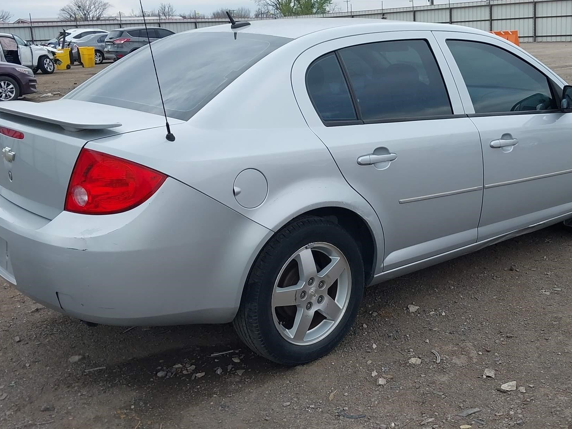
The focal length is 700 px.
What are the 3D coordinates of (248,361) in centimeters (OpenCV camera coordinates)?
(-18, 72, 350)

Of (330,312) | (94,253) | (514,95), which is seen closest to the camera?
(94,253)

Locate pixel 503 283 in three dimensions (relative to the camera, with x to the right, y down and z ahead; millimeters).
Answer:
(1353, 432, 4288)

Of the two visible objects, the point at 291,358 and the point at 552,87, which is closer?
the point at 291,358

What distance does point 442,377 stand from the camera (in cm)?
325

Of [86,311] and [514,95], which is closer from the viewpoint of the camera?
[86,311]

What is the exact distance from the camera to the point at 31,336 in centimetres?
391

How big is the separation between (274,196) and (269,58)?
2.31ft

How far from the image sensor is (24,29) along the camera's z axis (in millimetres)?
55484

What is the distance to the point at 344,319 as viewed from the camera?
11.5 ft

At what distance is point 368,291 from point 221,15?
64488 mm

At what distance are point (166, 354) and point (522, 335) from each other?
183 centimetres

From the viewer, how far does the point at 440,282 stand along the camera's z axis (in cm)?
438

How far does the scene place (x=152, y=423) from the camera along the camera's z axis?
3024 millimetres

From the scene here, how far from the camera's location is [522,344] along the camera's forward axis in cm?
351

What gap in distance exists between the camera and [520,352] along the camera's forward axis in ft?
11.3

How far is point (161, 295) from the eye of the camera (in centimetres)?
295

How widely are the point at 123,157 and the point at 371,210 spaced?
47.7 inches

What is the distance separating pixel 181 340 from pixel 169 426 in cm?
80

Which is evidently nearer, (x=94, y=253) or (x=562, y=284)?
(x=94, y=253)

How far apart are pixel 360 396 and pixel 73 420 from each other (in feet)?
4.01

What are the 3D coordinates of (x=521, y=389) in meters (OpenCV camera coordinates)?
(1.06, 0.79, 3.11)

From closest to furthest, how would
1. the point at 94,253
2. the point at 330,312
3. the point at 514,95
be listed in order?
the point at 94,253, the point at 330,312, the point at 514,95
